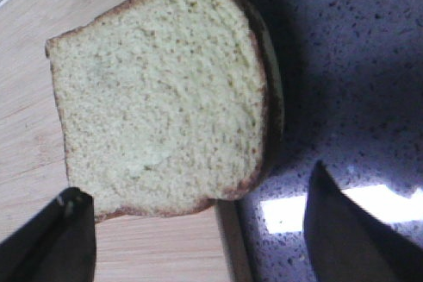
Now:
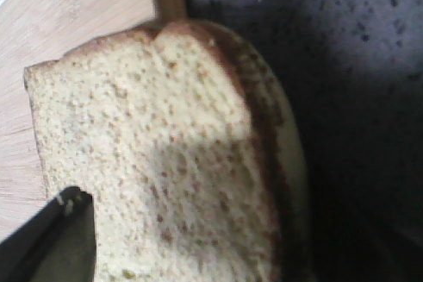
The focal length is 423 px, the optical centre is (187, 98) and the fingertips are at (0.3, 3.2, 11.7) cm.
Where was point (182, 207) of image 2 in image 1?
[199, 95]
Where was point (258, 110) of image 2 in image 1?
[252, 19]
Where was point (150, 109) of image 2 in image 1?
[174, 37]
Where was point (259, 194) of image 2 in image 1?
[254, 67]
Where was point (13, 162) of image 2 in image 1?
[3, 144]
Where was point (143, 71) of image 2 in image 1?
[169, 13]
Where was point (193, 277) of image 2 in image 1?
[208, 138]
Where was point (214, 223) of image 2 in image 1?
[223, 97]
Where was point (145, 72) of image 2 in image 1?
[171, 13]
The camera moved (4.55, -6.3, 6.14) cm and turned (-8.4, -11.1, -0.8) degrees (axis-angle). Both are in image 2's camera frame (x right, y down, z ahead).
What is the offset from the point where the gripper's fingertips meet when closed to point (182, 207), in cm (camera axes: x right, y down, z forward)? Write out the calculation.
Match in image 1: (199, 95)
Lens distortion: small
Corrected for the turn = (199, 95) rotated by (8.4, 11.1, 0.8) degrees = (284, 32)
Shift in y = 32 - 207 = -175 px
Pixels from centre = 32 - 98 = -66 px
Depth = (focal length × move down - pixels from centre × move ahead) / shift = (423 × (-6.3) - (-66) × 6.14) / (-175) = (-2664.9 - (-405.24)) / (-175) = -2259.66 / (-175) = 12.9 cm
Right of the camera = (x - centre x) × depth / focal length = (182 - 187) × 12.9 / 423 = -0.2 cm
Down from the camera = (y - centre y) × depth / focal length = (207 - 98) × 12.9 / 423 = 3.3 cm
From the fingertips = (right, down, depth) - fingertips = (-0.2, 3.3, 12.9) - (0.3, 3.2, 11.7) = (-0.5, 0.1, 1.2) cm
Would the fingertips close on that exact spot? maybe
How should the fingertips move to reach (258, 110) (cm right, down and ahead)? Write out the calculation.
Match in image 1: (252, 19)
Lens distortion: small
Corrected for the turn = (252, 19) rotated by (8.4, 11.1, 0.8) degrees = (346, -52)
Shift in y = -52 - 110 = -162 px
Pixels from centre = -52 - 98 = -150 px
Depth = (focal length × move down - pixels from centre × move ahead) / shift = (423 × (-6.3) - (-150) × 6.14) / (-162) = (-2664.9 - (-921)) / (-162) = -1743.9 / (-162) = 10.8 cm
Right of the camera = (x - centre x) × depth / focal length = (258 - 187) × 10.8 / 423 = 1.8 cm
Down from the camera = (y - centre y) × depth / focal length = (110 - 98) × 10.8 / 423 = 0.3 cm
From the fingertips = (right, down, depth) - fingertips = (1.8, 0.3, 10.8) - (0.3, 3.2, 11.7) = (1.5, -2.9, -0.9) cm
Would the fingertips close on that exact spot? no
